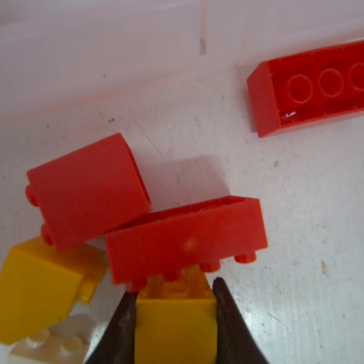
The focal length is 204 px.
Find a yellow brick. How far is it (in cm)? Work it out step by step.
Position in the image: (175, 328)
Opposite edges: (136, 315), (216, 315)
Size in pixels = 216 - 136 = 80 px
Physical size ≈ 2.9 cm
Distance from the camera = focal length × physical size / size in pixels = 204 × 2.9 / 80 = 7.4 cm
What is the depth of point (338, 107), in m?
0.102
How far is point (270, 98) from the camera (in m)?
0.095
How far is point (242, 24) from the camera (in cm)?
7.7
